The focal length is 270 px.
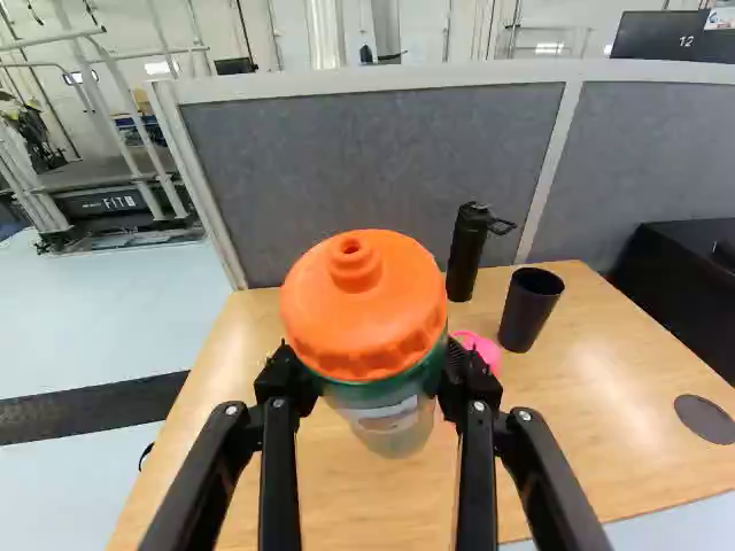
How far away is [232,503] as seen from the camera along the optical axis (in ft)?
1.25

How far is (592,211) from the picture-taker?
2.572 ft

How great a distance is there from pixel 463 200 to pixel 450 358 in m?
0.66

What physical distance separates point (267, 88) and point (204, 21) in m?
5.82

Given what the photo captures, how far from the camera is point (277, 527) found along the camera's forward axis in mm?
78

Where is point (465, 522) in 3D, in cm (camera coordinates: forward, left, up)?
(8.1, -2.6, -7.1)

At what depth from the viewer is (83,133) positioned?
15.129 ft

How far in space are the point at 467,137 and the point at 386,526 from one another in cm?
74.9

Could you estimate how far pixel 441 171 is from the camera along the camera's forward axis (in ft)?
2.21

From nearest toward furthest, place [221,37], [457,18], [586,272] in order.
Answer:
[586,272] → [221,37] → [457,18]

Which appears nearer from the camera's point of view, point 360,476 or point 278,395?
point 278,395

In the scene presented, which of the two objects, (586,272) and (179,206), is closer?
(586,272)

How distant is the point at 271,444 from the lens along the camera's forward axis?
104 mm

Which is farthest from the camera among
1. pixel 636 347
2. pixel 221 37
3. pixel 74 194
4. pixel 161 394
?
pixel 221 37

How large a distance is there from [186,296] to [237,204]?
4.989 feet

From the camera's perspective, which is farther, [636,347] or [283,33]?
[283,33]

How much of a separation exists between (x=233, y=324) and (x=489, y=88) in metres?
0.79

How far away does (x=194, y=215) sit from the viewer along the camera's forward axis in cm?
248.1

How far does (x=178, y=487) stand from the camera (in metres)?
0.09

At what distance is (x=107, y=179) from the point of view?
2.09m

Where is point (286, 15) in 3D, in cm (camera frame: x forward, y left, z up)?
(429.9, 147.1, 437.4)

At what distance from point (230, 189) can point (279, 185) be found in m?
0.12

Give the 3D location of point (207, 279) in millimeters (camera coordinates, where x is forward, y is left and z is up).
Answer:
(1978, 1240, 50)
